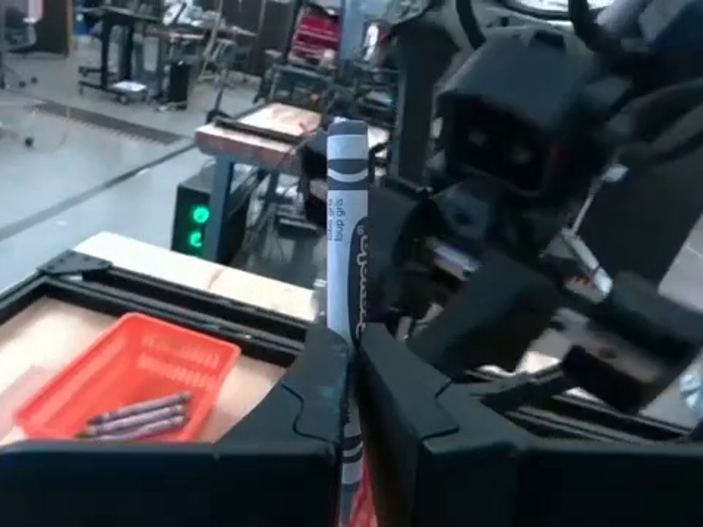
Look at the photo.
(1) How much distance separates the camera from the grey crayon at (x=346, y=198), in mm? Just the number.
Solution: 97
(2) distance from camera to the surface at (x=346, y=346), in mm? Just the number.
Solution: 91
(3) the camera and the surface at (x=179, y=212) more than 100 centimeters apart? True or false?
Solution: true
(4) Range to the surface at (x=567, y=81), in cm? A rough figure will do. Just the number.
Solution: 17
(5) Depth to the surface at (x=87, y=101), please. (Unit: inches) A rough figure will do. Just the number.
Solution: 184
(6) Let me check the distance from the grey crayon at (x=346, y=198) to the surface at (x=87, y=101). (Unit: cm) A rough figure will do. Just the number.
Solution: 558
